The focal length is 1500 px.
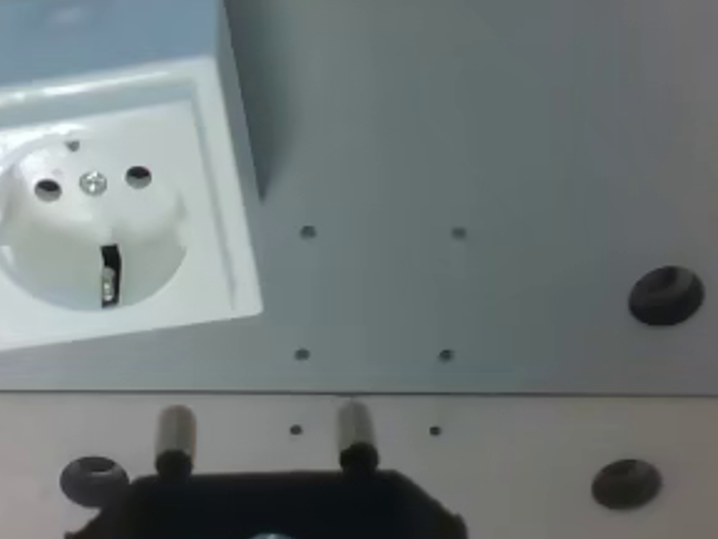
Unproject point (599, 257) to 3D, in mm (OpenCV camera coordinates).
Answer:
(55, -3, 351)

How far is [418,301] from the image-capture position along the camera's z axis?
354 mm

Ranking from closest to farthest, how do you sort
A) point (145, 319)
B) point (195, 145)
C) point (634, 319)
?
1. point (195, 145)
2. point (145, 319)
3. point (634, 319)

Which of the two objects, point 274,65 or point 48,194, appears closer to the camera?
point 48,194

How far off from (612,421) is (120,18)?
0.168m

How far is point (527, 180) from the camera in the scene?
13.26 inches

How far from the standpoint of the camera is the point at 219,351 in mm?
357

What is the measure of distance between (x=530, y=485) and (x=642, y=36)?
0.127m

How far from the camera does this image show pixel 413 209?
0.339 meters

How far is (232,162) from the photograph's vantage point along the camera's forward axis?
0.278 meters

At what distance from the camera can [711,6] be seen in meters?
0.316

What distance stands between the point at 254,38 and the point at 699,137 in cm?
10.0

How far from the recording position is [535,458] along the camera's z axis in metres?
0.385

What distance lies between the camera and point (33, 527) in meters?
0.384

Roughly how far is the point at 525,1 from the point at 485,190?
4.6 centimetres

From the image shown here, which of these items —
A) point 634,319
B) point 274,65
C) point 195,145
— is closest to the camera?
point 195,145

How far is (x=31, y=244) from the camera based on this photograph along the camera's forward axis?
291 millimetres

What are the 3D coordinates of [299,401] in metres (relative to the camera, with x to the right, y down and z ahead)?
(-0.015, 0.032, 0.368)

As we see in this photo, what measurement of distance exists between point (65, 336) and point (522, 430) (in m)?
0.133

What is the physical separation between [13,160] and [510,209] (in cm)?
11.9

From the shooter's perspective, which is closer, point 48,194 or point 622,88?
point 48,194

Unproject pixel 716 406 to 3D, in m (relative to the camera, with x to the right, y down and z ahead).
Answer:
(0.087, 0.033, 0.380)

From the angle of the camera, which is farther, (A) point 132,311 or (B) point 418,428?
(B) point 418,428
